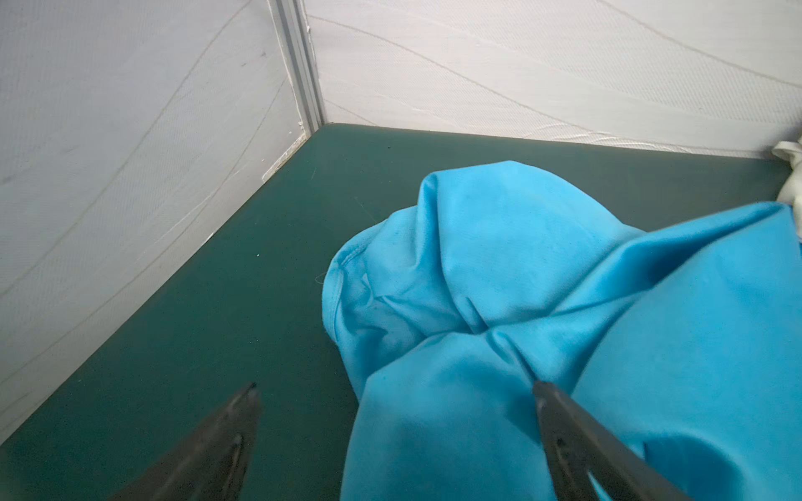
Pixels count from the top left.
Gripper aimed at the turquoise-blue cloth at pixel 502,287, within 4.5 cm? no
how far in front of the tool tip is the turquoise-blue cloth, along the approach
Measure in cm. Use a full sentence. Counting only the direction the gripper points, the turquoise-blue cloth is ahead of the jaw tips by 7.2 cm.
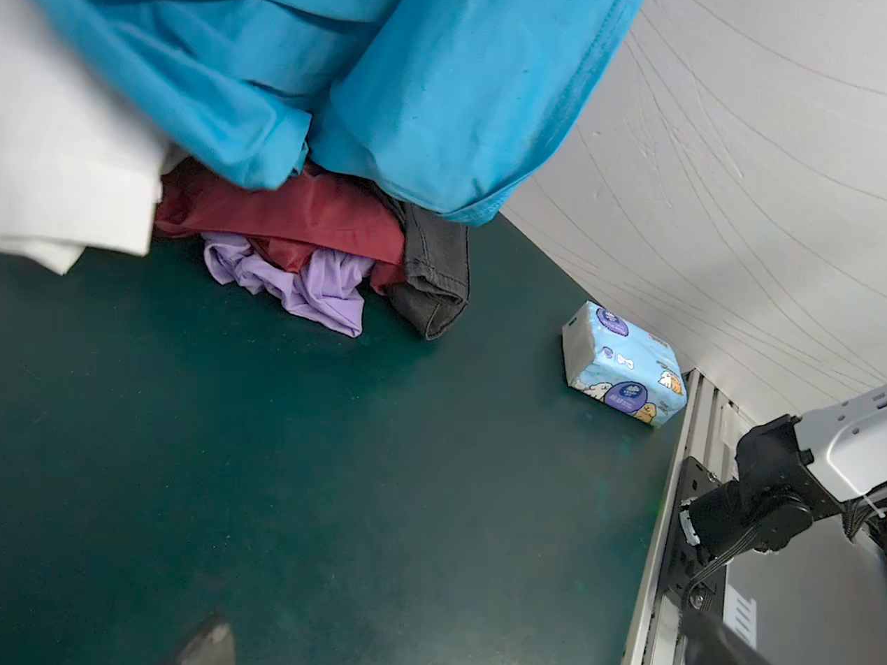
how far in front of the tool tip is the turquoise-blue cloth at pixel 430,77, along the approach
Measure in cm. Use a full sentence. Counting only the direction the gripper points, the turquoise-blue cloth at pixel 430,77 is ahead of the jaw tips by 23.8 cm.
